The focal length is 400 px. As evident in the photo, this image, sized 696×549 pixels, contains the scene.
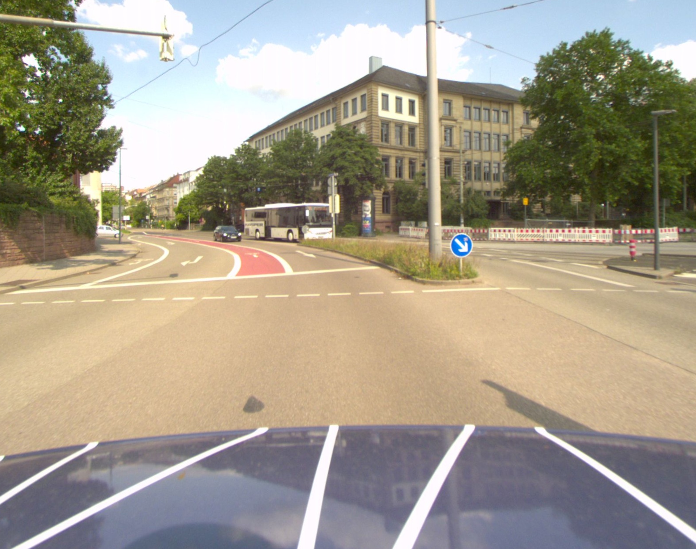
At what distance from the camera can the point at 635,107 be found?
38.4 metres

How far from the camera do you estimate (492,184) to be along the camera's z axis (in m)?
58.6

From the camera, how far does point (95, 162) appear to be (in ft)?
91.2

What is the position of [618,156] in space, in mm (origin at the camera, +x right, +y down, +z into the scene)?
(24575, -10792, 36369)

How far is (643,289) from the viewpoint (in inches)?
421

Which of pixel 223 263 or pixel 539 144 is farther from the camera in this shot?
pixel 539 144

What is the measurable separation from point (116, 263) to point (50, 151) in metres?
15.7

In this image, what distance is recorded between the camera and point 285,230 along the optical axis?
33.1 m

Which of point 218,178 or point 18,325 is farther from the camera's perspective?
point 218,178

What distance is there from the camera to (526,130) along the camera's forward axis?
5930cm

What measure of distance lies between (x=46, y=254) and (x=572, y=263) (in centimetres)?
2336

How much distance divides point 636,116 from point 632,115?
4.10 m

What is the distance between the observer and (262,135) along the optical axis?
76436mm

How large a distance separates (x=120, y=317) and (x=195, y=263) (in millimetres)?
11055

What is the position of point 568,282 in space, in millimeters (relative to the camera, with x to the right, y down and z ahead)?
(6186, 179, 11615)

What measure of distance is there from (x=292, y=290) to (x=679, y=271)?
521 inches

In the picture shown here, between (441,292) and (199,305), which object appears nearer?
(199,305)

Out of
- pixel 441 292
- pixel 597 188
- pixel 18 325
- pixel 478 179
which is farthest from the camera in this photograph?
pixel 478 179

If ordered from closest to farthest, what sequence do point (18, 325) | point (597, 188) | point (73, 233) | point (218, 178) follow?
point (18, 325)
point (73, 233)
point (597, 188)
point (218, 178)

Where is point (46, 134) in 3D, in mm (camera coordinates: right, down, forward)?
(-21845, -10065, 27203)

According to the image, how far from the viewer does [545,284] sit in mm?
11233

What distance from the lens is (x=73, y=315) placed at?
8.29 m

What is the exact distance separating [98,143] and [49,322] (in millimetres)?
26384
